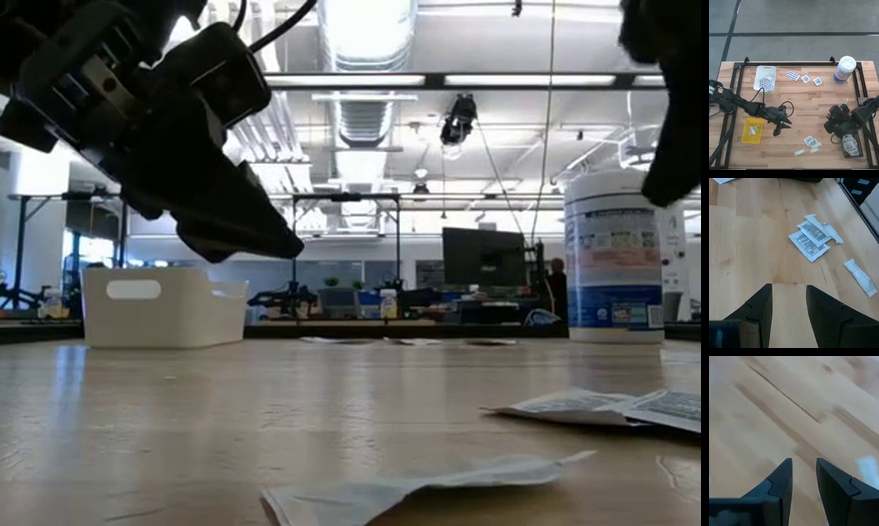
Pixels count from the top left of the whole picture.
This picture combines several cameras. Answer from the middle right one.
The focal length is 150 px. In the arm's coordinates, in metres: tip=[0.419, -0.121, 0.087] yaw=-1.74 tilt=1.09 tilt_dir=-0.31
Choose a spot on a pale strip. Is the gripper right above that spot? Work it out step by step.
Pale strip: at (859, 276)
Where the gripper would land: (769, 325)
Gap right in the image ≈ 0.137 m
Gap up in the image ≈ 0.082 m
Image right, in the arm's axes = (cos(yaw), sin(yaw)) = (cos(-1.74), sin(-1.74)) = (-0.168, -0.986)
Image up, in the arm's axes = (-sin(yaw), cos(yaw)) = (0.986, -0.168)
Move = gap right · image right + gap up · image up = 0.137 · (-0.168, -0.986) + 0.082 · (0.986, -0.168) = (0.058, -0.149) m
Goal = tip + move = (0.419, -0.121) + (0.058, -0.149) = (0.477, -0.270) m
Distance to move = √(0.058² + (-0.149)²) = 0.160 m
Lined up (within 0.02 m)? 0.160 ≥ 0.02, so no
